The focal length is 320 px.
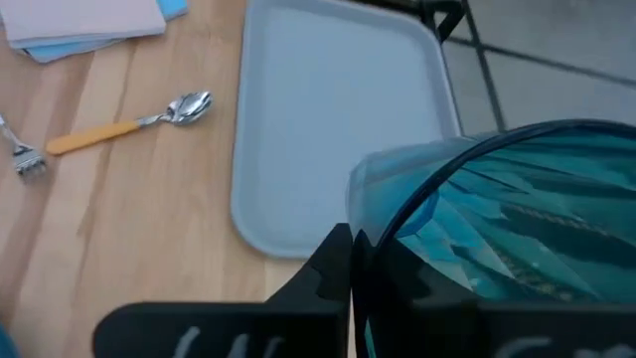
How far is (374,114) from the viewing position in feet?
1.66

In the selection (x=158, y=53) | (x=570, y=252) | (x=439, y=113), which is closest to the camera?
(x=570, y=252)

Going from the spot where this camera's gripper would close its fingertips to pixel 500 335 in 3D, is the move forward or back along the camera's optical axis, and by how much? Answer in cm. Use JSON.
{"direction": "back", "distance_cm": 7.3}

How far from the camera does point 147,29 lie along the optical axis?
42.8 cm

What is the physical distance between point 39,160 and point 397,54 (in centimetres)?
53.7

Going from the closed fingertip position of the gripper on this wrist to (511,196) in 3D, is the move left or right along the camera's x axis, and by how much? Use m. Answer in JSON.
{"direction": "right", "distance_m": 0.070}

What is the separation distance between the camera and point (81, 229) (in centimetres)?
33.3

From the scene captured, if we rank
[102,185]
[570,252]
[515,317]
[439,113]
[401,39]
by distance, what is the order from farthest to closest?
[401,39]
[439,113]
[102,185]
[570,252]
[515,317]

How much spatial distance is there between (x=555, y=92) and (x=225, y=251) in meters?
2.50

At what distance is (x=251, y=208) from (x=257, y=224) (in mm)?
21

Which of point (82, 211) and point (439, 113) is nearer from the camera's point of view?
point (82, 211)

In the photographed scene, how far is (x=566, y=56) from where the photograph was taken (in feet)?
7.58

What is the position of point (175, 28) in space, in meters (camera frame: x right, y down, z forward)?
(-0.206, -0.221, 0.462)

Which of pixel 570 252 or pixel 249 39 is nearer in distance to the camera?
pixel 570 252

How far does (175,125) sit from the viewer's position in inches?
15.96

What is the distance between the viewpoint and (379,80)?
0.54 meters

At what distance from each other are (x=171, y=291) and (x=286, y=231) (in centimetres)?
14.0

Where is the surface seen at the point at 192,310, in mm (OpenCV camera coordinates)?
(-14, 14, 36)

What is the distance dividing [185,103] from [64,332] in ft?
0.89

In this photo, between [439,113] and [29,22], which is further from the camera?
[439,113]

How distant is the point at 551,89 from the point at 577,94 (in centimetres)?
24.7

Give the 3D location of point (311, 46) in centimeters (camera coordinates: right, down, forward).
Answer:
(-1.1, -21.9, 52.1)

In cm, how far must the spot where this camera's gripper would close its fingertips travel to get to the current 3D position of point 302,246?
28.4

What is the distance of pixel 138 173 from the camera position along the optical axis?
37.1cm

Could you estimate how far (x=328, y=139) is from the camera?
46.3 cm

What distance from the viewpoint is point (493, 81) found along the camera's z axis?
6.474ft

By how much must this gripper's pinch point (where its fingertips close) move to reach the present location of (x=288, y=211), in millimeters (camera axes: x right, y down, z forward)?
(-48, 18, 296)
